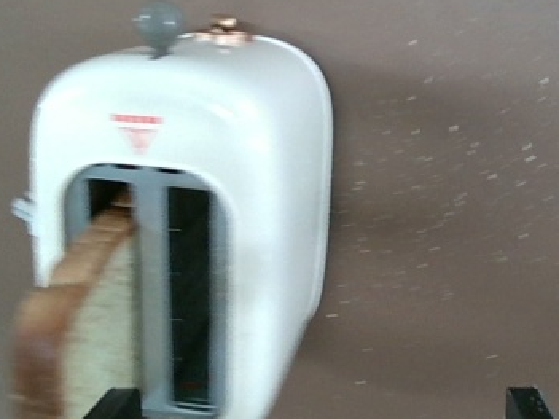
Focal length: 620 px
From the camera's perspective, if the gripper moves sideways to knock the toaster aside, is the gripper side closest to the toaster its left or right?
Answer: Left.
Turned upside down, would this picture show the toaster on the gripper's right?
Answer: Yes.
